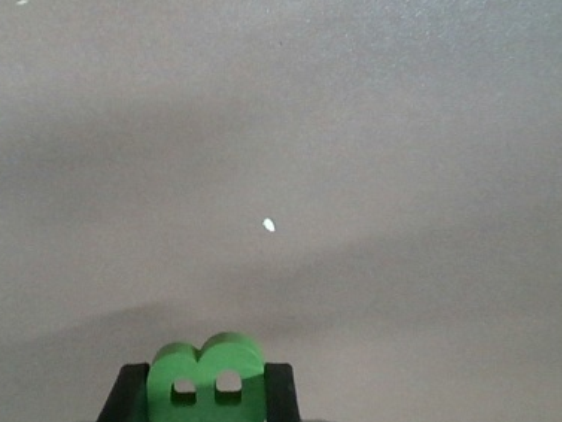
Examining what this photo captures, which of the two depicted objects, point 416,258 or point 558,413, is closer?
point 416,258

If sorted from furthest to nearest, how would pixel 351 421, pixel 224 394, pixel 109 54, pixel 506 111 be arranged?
pixel 351 421, pixel 506 111, pixel 109 54, pixel 224 394

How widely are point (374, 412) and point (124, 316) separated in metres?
0.10

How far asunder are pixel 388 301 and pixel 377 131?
6.3 centimetres

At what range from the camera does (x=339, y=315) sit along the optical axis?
21.4 centimetres

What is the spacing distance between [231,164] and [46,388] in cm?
10.6

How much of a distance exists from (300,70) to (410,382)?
124mm

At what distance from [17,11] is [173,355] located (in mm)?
117

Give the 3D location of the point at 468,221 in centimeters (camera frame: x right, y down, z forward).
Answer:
(6.7, 0.3, 21.1)

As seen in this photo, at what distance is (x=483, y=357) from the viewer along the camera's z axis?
22.6cm

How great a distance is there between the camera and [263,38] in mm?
185

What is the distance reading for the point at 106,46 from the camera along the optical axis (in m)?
0.18

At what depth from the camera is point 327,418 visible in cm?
22.4

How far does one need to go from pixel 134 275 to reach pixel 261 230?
4.7 centimetres

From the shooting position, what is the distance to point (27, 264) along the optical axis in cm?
19.5

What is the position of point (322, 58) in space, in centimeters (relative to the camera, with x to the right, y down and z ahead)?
(1.4, -5.0, 18.9)

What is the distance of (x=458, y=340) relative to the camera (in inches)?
8.76

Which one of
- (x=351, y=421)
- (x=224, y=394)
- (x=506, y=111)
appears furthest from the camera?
(x=351, y=421)

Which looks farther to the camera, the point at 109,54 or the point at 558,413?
the point at 558,413

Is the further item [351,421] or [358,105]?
[351,421]

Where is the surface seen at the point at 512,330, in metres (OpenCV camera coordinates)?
(0.086, 0.045, 0.224)

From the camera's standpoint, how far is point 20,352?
20.2 cm

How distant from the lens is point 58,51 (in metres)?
0.18
